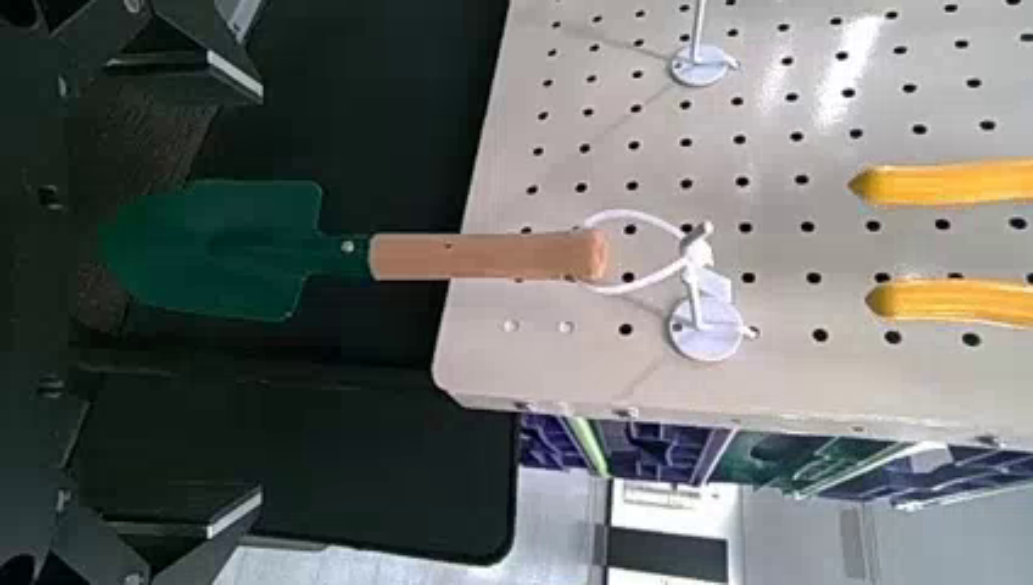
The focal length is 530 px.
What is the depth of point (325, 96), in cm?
43.0
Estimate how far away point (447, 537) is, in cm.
28.2
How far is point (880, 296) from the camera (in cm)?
15.3
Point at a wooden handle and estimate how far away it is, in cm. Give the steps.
Position in the image: (564, 254)
Edges: (371, 254), (605, 254)
Size in the image = 605 - 371 = 234 px
Real size ~ 8.8 cm
Distance = focal length * real size / size in the image = 530 * 8.8 / 234 = 19.9 cm
